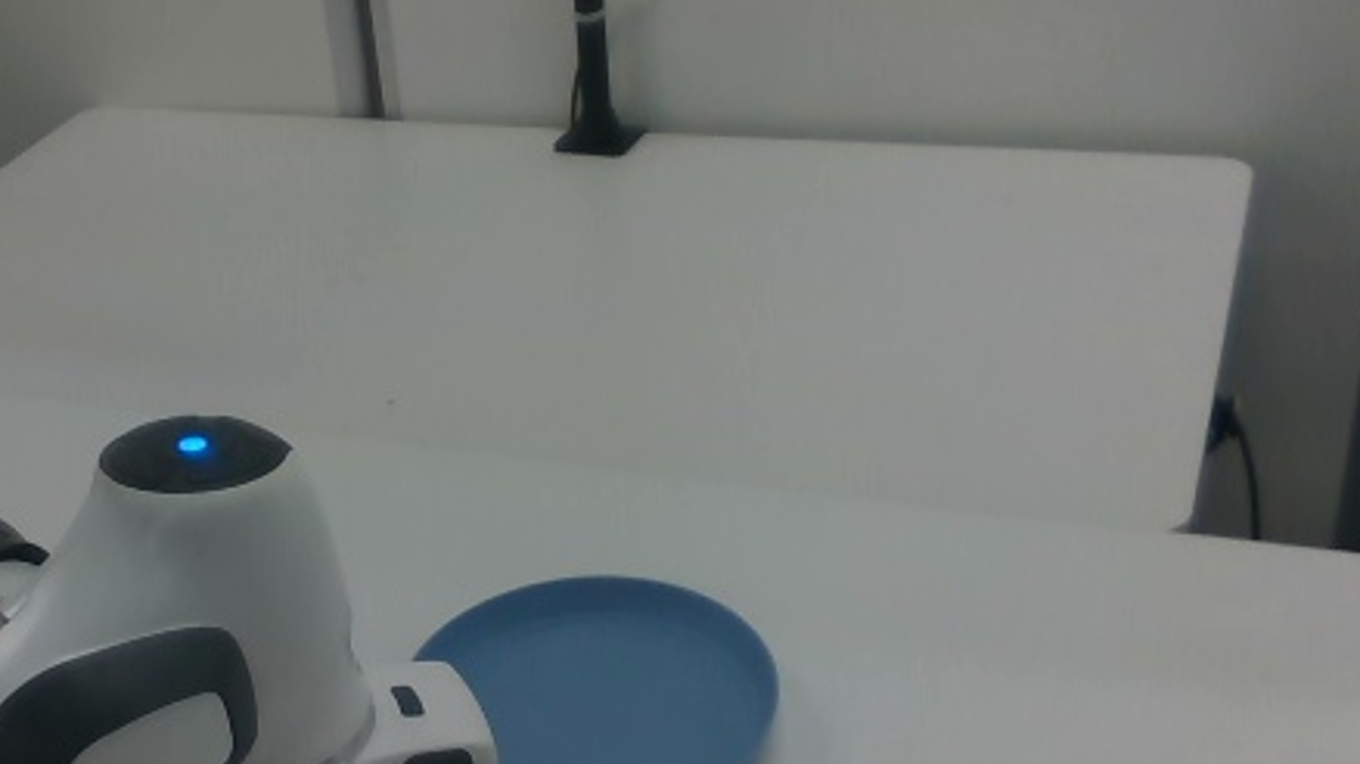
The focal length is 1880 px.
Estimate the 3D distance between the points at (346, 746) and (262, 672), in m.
0.059
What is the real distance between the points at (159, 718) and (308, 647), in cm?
7.3
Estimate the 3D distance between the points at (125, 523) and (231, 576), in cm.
4.2
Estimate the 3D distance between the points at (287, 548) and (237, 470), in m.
0.035
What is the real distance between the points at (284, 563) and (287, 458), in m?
0.039
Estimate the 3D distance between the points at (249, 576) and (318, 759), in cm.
9.2
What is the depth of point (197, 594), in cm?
66.9
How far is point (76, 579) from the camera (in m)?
0.659
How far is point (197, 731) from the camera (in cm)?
66.7
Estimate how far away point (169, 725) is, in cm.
65.7
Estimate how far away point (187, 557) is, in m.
0.664
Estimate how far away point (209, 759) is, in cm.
67.6
